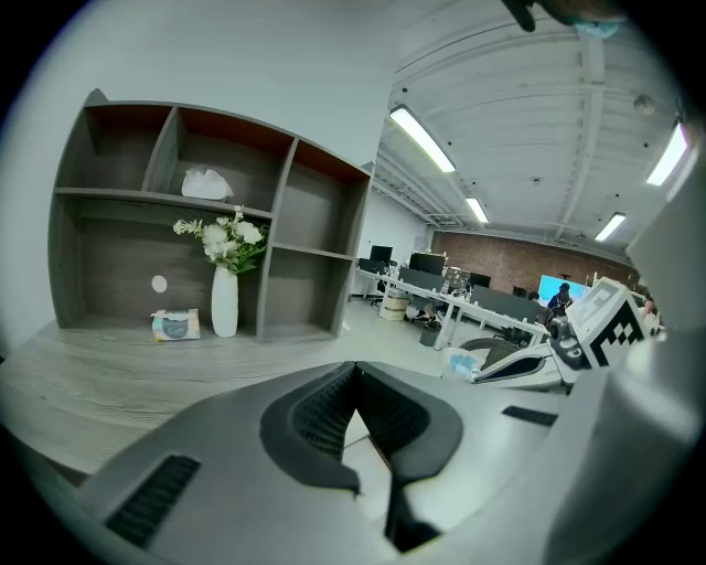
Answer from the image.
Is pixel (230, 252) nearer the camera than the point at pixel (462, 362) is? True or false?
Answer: False.
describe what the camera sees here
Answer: A gripper is in front of a wooden desktop with a grey shelf unit holding a few items, and an open office with desks, monitors and people is in the background.
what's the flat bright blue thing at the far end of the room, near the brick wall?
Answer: It looks like a lit display screen.
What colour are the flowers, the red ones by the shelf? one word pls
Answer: White
